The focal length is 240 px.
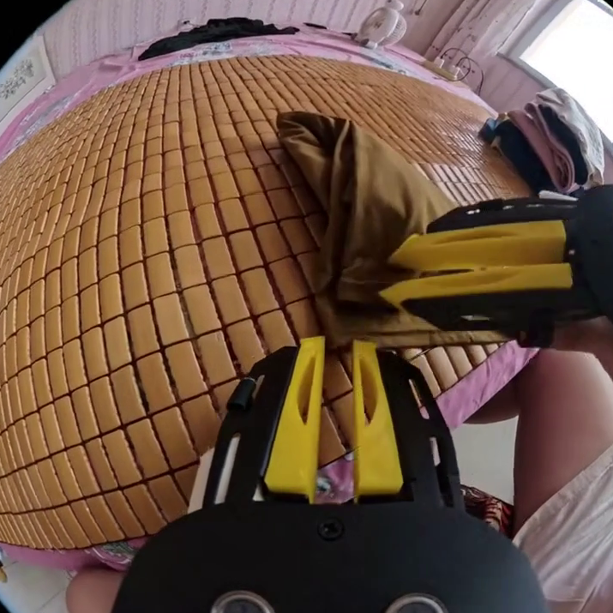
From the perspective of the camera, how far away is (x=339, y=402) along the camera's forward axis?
0.185 m

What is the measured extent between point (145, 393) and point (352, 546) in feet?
0.623

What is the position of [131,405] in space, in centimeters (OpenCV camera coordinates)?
(-14.4, 7.2, 15.7)

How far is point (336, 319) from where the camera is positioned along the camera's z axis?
19.8cm

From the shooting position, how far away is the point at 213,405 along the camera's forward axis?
170 mm

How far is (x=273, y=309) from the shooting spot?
207mm

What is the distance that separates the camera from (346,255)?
19.7cm

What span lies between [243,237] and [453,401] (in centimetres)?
27.1

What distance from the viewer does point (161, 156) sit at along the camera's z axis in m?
0.261

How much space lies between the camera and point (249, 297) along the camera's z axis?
0.208m

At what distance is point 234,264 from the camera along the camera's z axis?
8.57 inches

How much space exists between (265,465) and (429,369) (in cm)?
19.8

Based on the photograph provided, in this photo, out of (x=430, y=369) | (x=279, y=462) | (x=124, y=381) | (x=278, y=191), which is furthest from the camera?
(x=278, y=191)

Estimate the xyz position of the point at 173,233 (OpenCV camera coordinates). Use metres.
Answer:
(-0.132, -0.074, 0.218)

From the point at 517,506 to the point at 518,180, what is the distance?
77.5 centimetres

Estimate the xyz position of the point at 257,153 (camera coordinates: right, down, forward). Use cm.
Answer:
(-6.8, -20.0, 28.3)

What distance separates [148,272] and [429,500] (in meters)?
0.251

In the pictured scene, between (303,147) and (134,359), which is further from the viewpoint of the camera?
(303,147)

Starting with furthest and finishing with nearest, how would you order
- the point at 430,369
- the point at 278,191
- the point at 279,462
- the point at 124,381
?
the point at 278,191
the point at 430,369
the point at 124,381
the point at 279,462

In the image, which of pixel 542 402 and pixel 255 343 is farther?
pixel 542 402

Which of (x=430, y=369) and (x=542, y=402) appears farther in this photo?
(x=542, y=402)

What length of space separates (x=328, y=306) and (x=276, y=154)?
0.223 m

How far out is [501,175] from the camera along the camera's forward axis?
0.440 metres
